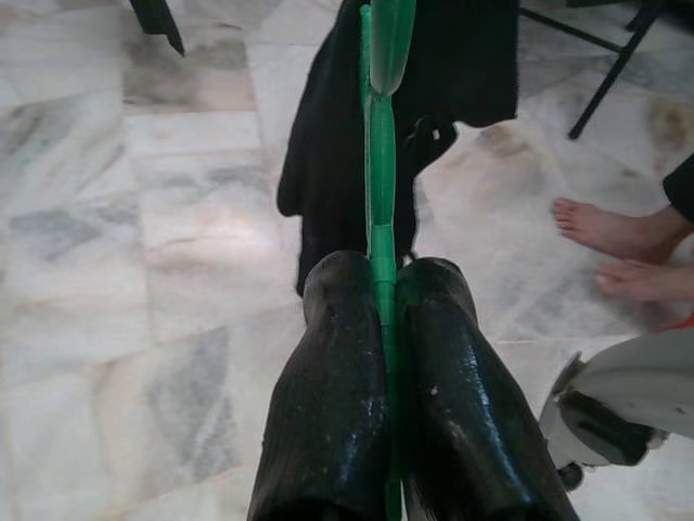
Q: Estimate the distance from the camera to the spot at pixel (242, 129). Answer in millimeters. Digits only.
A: 953
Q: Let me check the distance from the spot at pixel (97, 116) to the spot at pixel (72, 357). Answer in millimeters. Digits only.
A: 534
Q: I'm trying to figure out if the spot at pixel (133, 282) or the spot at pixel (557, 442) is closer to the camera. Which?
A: spot at pixel (557, 442)
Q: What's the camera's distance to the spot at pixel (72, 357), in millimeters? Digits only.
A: 760
